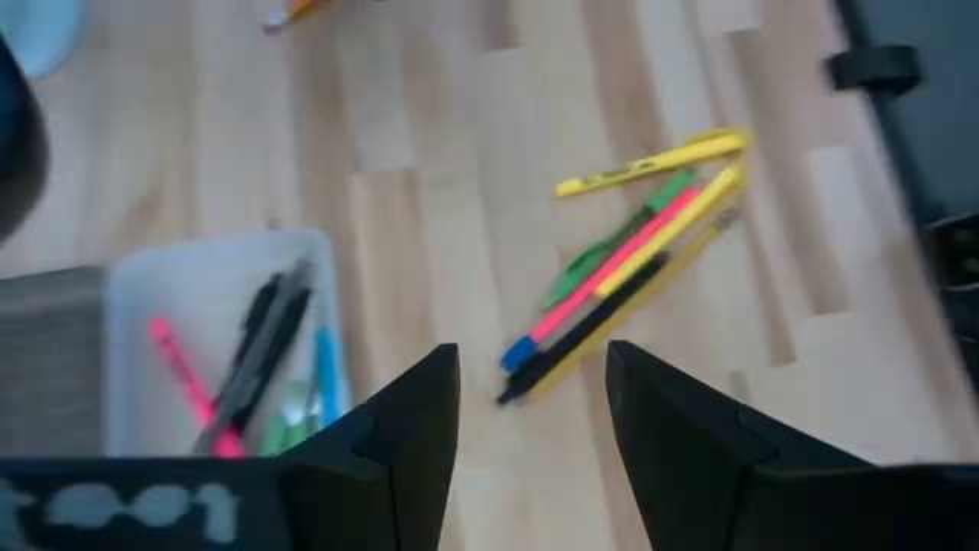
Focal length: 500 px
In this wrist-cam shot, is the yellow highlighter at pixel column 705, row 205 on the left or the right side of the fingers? right
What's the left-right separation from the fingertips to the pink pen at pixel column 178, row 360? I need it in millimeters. left 203 millimeters
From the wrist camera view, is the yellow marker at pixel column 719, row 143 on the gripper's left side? no
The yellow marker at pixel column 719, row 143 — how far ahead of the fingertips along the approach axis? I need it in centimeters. 24.7 centimeters
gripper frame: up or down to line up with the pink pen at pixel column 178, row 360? down
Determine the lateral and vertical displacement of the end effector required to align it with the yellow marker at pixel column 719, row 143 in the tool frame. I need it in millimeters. right 142 millimeters / up 29 millimeters
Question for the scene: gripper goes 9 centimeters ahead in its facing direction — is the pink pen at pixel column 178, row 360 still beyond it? yes
